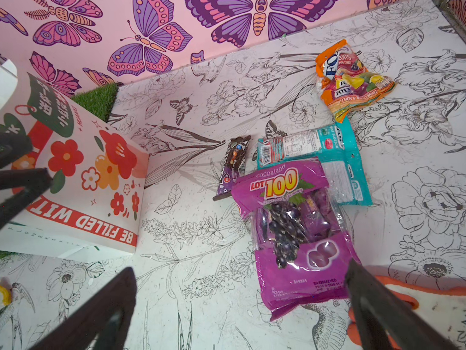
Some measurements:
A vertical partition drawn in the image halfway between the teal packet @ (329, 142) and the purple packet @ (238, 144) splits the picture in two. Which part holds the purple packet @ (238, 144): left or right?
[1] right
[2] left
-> 2
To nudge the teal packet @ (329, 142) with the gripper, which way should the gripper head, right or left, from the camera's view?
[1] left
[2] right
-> 2
